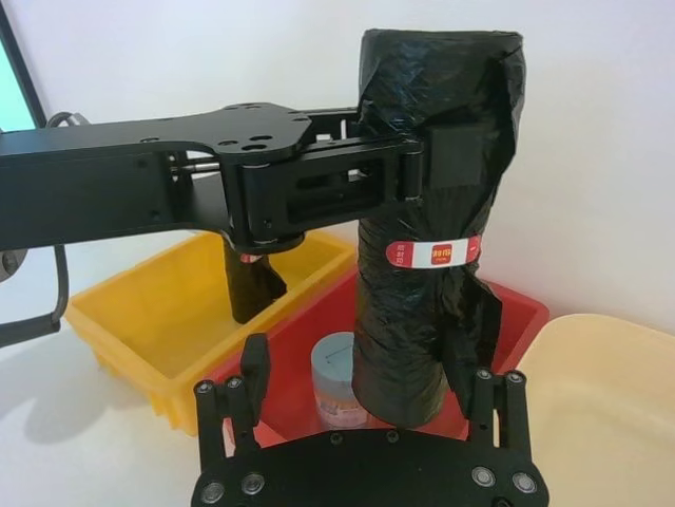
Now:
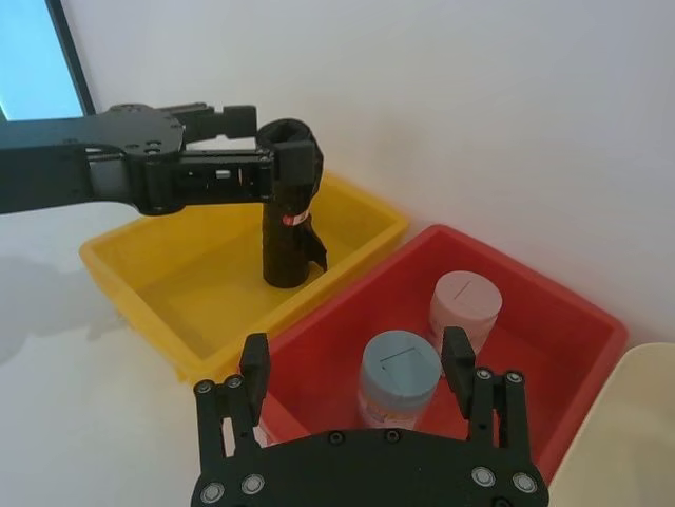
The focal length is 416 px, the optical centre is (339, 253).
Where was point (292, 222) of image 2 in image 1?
[249, 259]
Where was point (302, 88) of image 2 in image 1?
hidden
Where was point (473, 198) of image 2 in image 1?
hidden
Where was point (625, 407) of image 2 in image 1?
[564, 381]
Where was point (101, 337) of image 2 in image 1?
[84, 386]
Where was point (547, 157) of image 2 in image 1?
hidden
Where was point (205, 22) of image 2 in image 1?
[165, 109]
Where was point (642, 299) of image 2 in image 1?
[557, 282]
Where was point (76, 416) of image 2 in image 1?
[61, 458]
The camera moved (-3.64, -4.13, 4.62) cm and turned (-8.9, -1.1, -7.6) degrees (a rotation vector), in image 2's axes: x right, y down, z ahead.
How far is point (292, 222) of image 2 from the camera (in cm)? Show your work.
Same point in image 1: (249, 259)
Lens distortion: small
With the camera's turn undone = (249, 259) rotated by (8.9, 1.1, 7.6) degrees = (261, 183)
Shift in y = 183 - 222 = -39 px
Pixels from centre = 183 - 253 = -70 px
Depth = (focal length * move down - pixels from centre * move ahead) / shift = (416 * (-4.13) - (-70) * 4.62) / (-39) = (-1718.08 - (-323.4)) / (-39) = -1394.68 / (-39) = 35.8 cm
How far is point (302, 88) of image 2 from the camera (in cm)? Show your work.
Same point in image 1: hidden, so can't triangulate
Depth by eye: about 44.7 cm
